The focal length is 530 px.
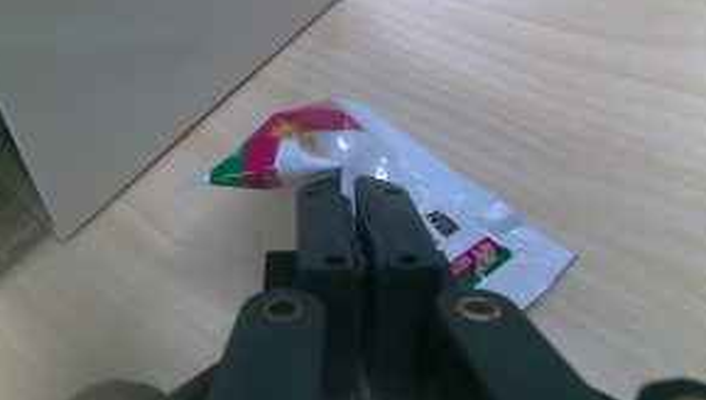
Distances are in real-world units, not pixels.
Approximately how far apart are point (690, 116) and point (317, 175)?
10.4 centimetres

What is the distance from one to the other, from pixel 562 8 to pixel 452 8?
0.034 meters

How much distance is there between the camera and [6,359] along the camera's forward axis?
0.409ft

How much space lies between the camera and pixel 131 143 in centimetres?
14.3

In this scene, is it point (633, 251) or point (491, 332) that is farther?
point (633, 251)

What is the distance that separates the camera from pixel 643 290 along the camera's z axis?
124 mm

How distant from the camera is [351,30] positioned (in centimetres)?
17.9

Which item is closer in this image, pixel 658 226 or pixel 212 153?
pixel 658 226

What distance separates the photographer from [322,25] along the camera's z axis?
182 millimetres

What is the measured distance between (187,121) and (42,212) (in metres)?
0.048

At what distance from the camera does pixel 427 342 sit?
7.8 centimetres

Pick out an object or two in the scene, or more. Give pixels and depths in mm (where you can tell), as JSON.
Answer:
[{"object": "box", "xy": [126, 33], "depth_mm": 125}, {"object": "sauce packet", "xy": [420, 207]}]

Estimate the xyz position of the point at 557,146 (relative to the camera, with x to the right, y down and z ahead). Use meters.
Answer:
(0.054, -0.014, 0.147)

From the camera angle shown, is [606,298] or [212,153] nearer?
[606,298]

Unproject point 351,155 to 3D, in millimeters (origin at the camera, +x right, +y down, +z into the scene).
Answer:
(-1, -10, 116)

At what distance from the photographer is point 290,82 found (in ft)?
0.554

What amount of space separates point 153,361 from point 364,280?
0.222ft

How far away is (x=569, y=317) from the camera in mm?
122
